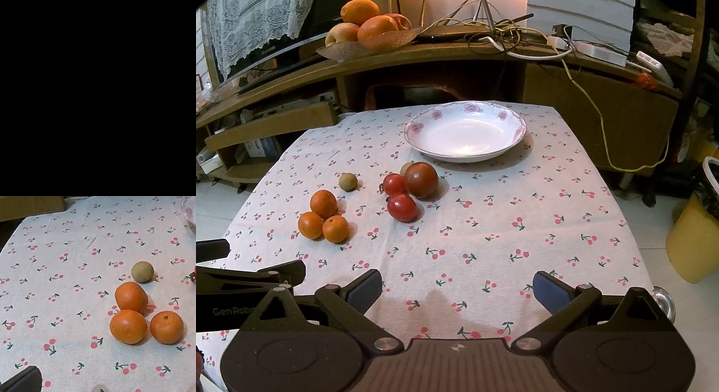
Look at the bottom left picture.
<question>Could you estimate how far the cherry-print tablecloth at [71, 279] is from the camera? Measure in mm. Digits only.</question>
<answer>308</answer>
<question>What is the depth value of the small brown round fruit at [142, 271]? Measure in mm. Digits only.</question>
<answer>281</answer>
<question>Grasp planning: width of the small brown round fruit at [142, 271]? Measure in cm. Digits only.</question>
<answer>2.6</answer>
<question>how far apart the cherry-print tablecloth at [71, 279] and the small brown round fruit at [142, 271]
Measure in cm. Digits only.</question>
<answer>9.0</answer>
